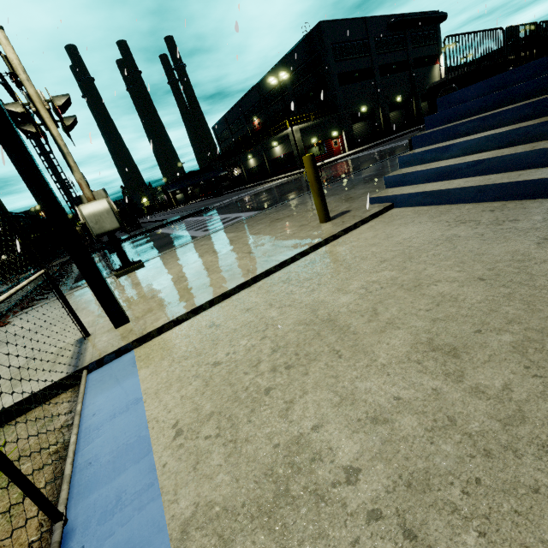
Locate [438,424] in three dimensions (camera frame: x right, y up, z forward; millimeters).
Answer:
(752, -686, 1250)

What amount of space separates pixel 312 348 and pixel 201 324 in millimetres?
1471

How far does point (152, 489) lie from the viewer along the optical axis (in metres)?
1.41

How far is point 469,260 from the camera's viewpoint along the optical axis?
95.9 inches

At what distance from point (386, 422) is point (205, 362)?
4.89ft

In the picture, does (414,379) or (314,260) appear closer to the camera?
(414,379)

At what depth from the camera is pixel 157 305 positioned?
3.78m

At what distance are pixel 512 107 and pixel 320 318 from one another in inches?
182

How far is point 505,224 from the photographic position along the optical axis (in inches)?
112

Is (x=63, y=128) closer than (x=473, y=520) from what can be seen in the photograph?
No

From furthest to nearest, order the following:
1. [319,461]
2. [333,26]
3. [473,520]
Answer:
1. [333,26]
2. [319,461]
3. [473,520]

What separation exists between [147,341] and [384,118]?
155 feet

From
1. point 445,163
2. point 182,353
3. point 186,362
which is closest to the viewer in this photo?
point 186,362

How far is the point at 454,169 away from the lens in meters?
4.20

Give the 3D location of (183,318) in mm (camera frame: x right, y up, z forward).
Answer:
(-1055, -525, 3199)

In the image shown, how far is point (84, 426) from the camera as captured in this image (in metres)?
2.05

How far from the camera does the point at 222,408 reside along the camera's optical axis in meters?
1.77

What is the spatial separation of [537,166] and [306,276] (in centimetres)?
322

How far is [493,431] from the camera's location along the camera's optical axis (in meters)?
1.15

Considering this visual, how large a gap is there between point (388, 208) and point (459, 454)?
4220mm

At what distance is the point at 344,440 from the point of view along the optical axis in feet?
4.33

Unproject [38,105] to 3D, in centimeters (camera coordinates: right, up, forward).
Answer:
(-481, 344, 560)

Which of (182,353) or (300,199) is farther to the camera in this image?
(300,199)
